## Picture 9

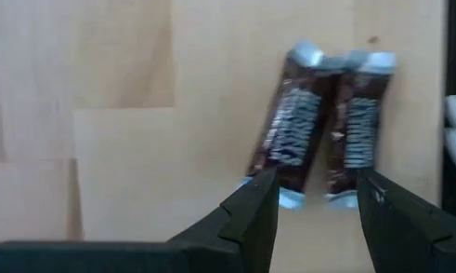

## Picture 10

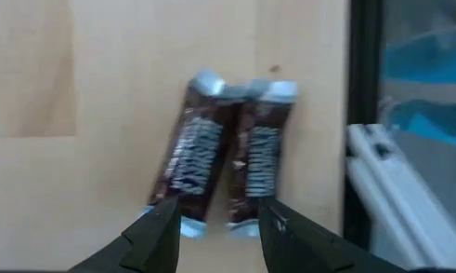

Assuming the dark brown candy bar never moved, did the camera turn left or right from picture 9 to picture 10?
Right
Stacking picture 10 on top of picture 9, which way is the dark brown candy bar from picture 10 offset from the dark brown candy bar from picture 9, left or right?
Left
